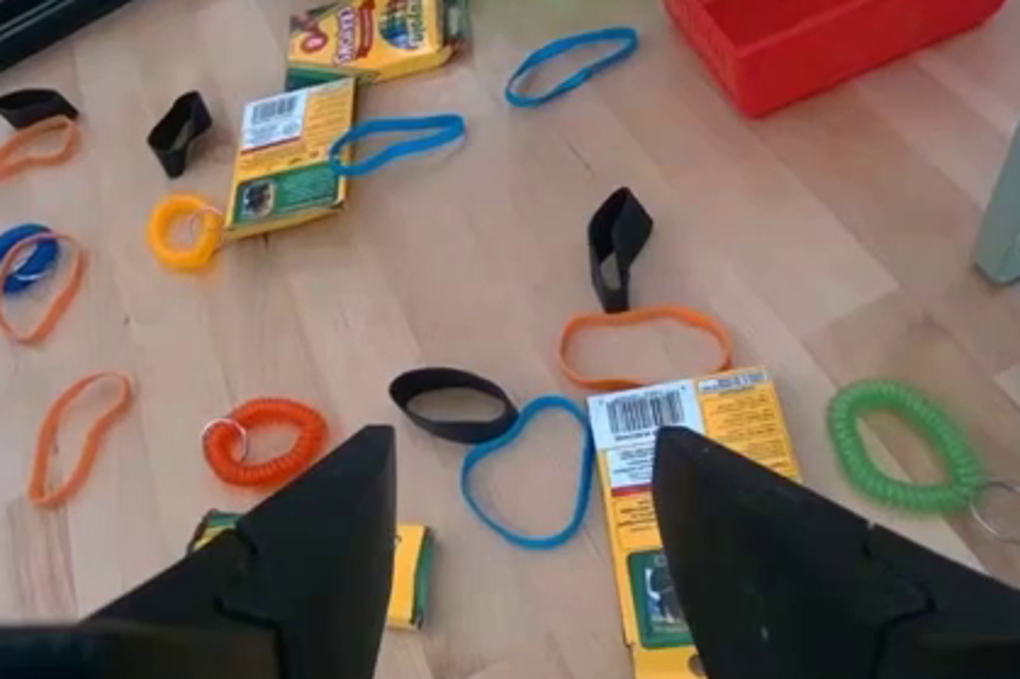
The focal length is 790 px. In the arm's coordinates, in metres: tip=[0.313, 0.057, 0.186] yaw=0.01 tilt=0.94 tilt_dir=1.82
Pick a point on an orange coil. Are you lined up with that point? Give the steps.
Orange coil: pixel (266, 412)
Spot straight below the gripper: (664, 663)
Offset right in the picture: about -0.168 m
Offset up in the picture: about 0.116 m
Picture right, in the arm's axes = (cos(yaw), sin(yaw)) = (cos(0.01), sin(0.01)) = (1.000, 0.010)
Picture up, in the arm's axes = (-sin(yaw), cos(yaw)) = (-0.010, 1.000)
Move = offset right * picture right + offset up * picture up = -0.168 * (1.000, 0.010) + 0.116 * (-0.010, 1.000) = (-0.169, 0.114) m
Target = tip + move = (0.313, 0.057) + (-0.169, 0.114) = (0.144, 0.171) m
Distance to move = sqrt((-0.169)^2 + 0.114^2) = 0.204 m
Lined up (within 0.02 m)? 0.204 >= 0.02, so no
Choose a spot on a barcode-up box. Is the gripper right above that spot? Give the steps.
Barcode-up box: pixel (721, 405)
Spot straight below the gripper: (664, 663)
Offset right in the picture: about 0.032 m
Offset up in the picture: about 0.091 m
Picture right, in the arm's axes = (cos(yaw), sin(yaw)) = (cos(0.01), sin(0.01)) = (1.000, 0.010)
Picture up, in the arm's axes = (-sin(yaw), cos(yaw)) = (-0.010, 1.000)
Move = offset right * picture right + offset up * picture up = 0.032 * (1.000, 0.010) + 0.091 * (-0.010, 1.000) = (0.031, 0.091) m
Target = tip + move = (0.313, 0.057) + (0.031, 0.091) = (0.344, 0.148) m
Distance to move = sqrt(0.031^2 + 0.091^2) = 0.096 m
Lined up (within 0.02 m)? 0.096 >= 0.02, so no
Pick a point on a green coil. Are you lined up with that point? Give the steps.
Green coil: pixel (872, 395)
Spot straight below the gripper: (664, 663)
Offset right in the picture: about 0.087 m
Offset up in the picture: about 0.092 m
Picture right, in the arm's axes = (cos(yaw), sin(yaw)) = (cos(0.01), sin(0.01)) = (1.000, 0.010)
Picture up, in the arm's axes = (-sin(yaw), cos(yaw)) = (-0.010, 1.000)
Move = offset right * picture right + offset up * picture up = 0.087 * (1.000, 0.010) + 0.092 * (-0.010, 1.000) = (0.086, 0.093) m
Target = tip + move = (0.313, 0.057) + (0.086, 0.093) = (0.399, 0.150) m
Distance to move = sqrt(0.086^2 + 0.093^2) = 0.127 m
Lined up (within 0.02 m)? 0.127 >= 0.02, so no
